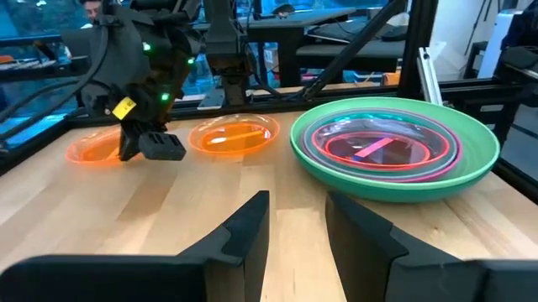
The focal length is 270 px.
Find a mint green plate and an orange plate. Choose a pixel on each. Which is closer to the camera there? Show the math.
Mint green plate: pixel (477, 137), depth ≈ 33.3 cm
Orange plate: pixel (232, 134), depth ≈ 48.8 cm
Comparison: 33.3 < 48.8
Closer: mint green plate
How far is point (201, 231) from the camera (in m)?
0.290
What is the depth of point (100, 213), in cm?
32.6
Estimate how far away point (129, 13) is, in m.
0.278
